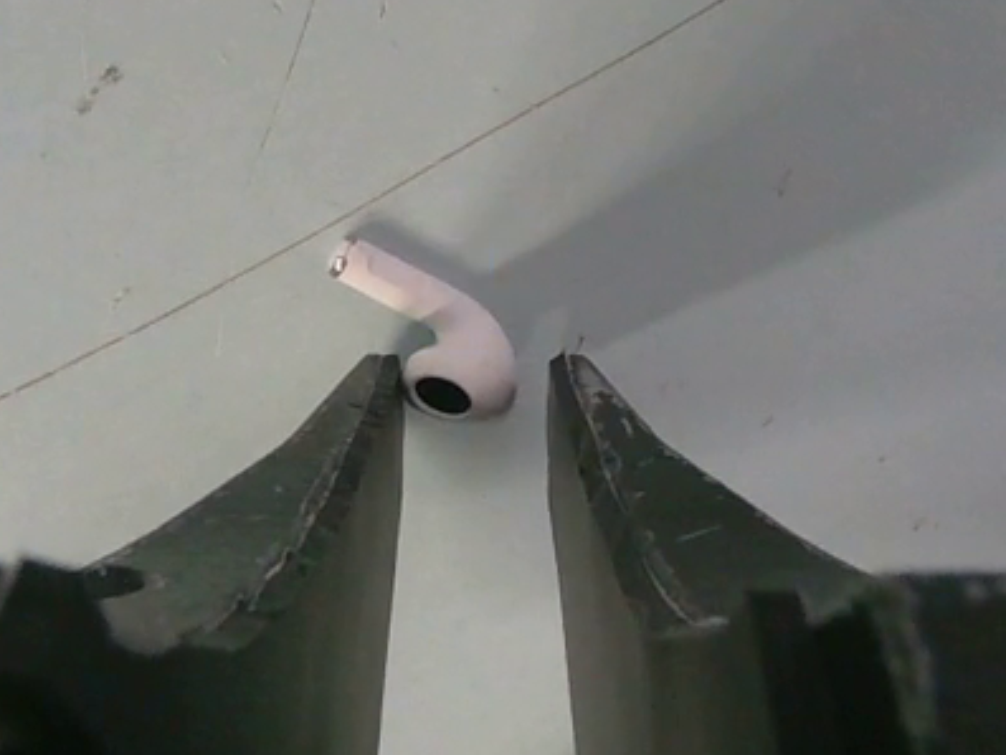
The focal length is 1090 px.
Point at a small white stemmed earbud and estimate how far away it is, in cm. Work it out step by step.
Pixel: (457, 373)
Opposite edges: (384, 251), (489, 416)
Size in the image = √((489 − 384)² + (416 − 251)²) = 196 px
Physical size ≈ 2.7 cm
Distance = focal length × physical size / size in the image = 1090 × 2.7 / 196 = 15.0 cm
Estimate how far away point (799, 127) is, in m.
0.16
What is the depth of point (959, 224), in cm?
16.5
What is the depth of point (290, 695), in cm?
6.3
